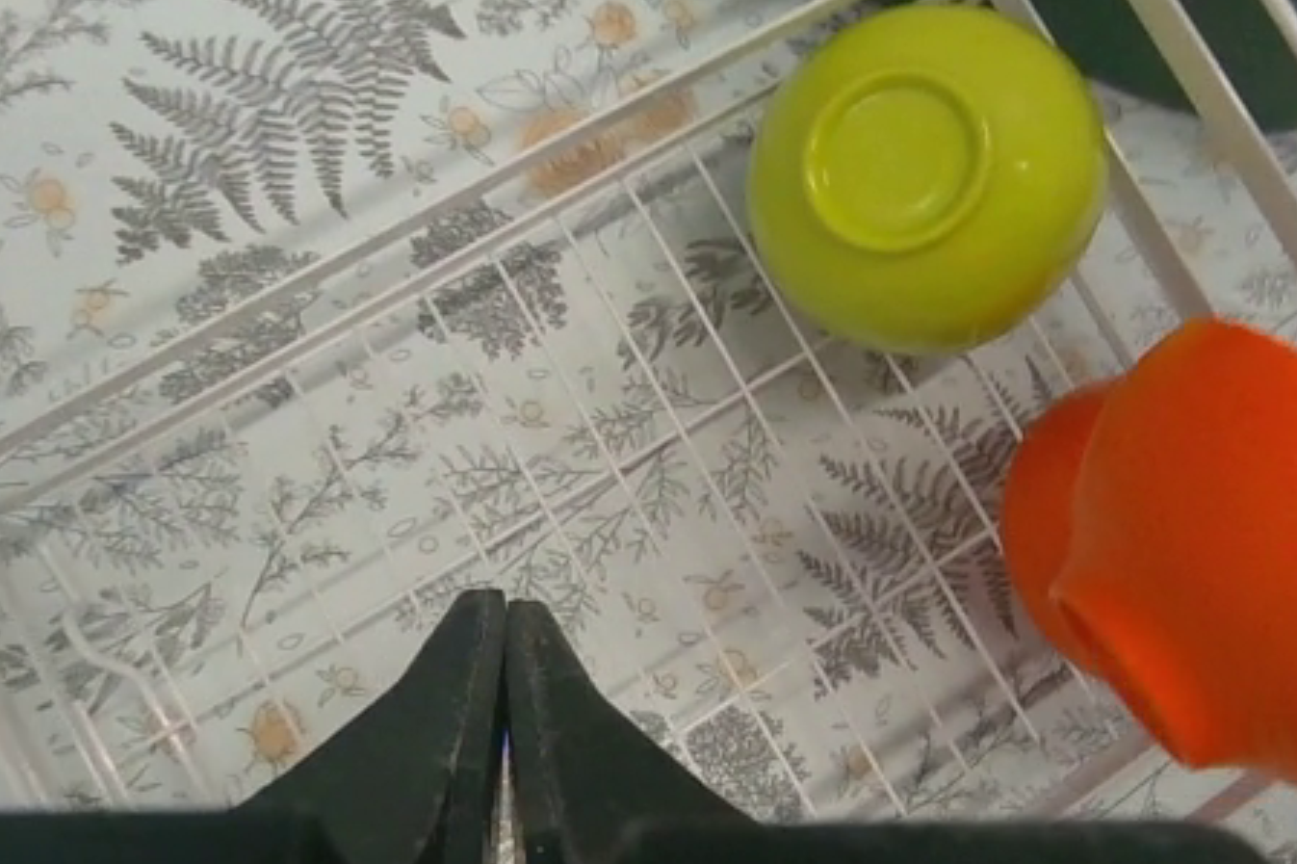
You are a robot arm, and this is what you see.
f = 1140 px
From where the picture was taken, the yellow-green bowl at pixel column 925, row 163 is about 318 millimetres away.
The width of the yellow-green bowl at pixel column 925, row 163 is 104 millimetres.
